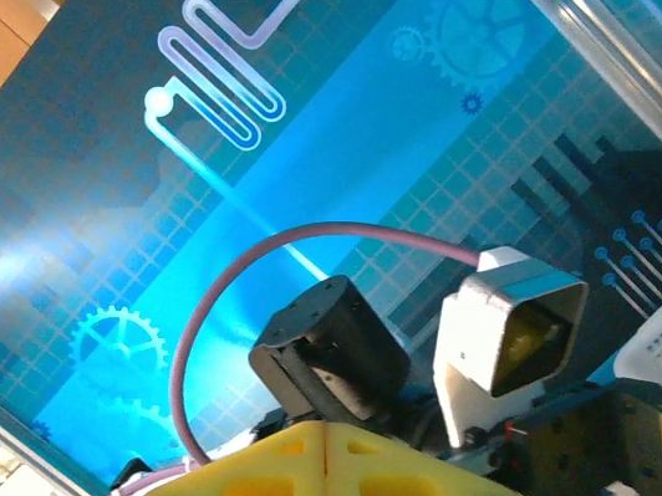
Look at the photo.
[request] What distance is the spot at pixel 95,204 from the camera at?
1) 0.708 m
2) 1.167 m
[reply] 1
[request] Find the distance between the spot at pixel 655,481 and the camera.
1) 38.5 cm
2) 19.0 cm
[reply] 2
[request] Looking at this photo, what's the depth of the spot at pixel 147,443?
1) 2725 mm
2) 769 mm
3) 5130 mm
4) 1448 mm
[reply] 2
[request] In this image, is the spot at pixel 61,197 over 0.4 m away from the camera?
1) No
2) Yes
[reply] 2
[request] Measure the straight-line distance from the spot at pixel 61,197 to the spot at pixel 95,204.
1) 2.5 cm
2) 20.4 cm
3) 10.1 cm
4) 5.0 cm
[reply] 4
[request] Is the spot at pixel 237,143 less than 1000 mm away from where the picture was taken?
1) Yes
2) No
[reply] 1
